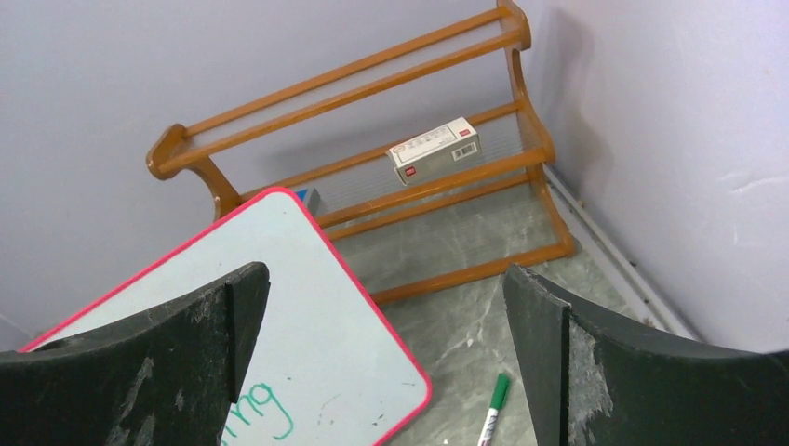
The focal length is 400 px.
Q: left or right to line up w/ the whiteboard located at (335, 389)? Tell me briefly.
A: Left, as far as I can tell.
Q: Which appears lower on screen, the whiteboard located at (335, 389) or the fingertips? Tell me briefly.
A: The whiteboard located at (335, 389) is lower in the picture.
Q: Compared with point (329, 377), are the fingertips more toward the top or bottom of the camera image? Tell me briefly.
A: The fingertips are nearer the top of the camera image than point (329, 377).
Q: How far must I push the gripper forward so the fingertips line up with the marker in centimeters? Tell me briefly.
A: 7.6 cm along the approach axis.
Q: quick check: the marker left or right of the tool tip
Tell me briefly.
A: From what I can see, right.
